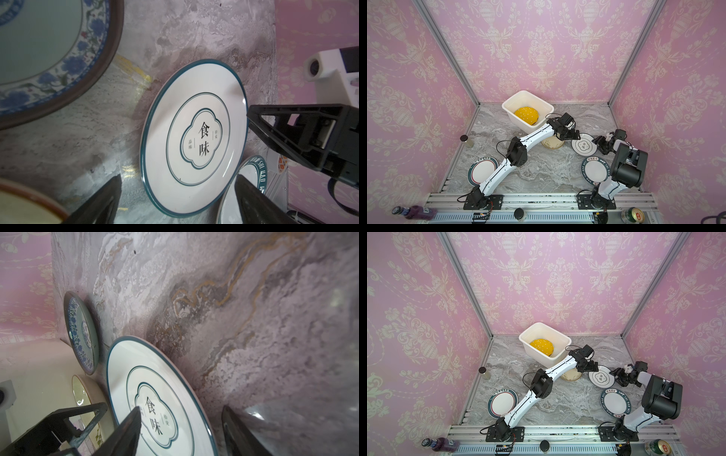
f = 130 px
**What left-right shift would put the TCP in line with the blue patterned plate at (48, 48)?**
80 millimetres left

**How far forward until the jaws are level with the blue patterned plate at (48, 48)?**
26 millimetres

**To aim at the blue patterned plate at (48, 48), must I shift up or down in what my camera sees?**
up

